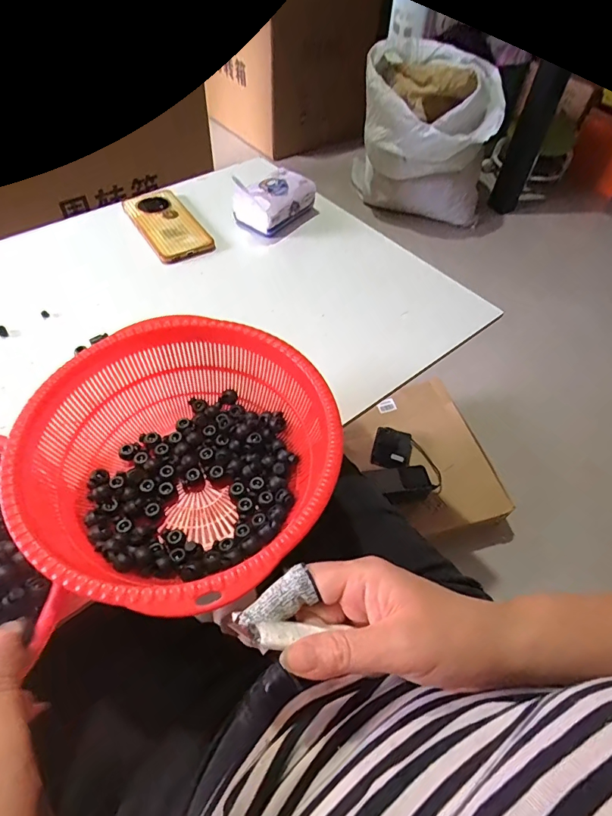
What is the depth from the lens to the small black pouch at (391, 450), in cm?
92.4
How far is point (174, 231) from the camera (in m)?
0.631
